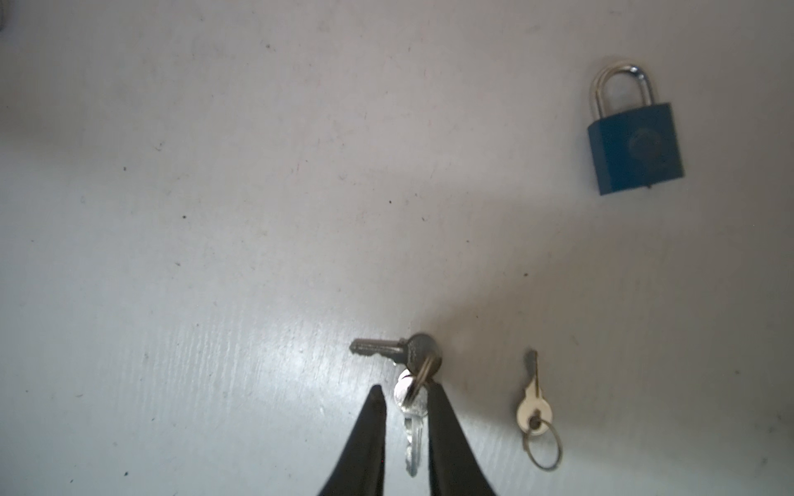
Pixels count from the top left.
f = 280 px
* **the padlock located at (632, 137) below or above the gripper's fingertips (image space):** Above
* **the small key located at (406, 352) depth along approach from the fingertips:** 2.4 cm
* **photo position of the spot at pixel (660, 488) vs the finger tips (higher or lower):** Lower
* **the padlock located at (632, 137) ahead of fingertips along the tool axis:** 3.7 cm
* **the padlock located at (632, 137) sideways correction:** Right 7.8 cm
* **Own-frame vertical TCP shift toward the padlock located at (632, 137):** Up
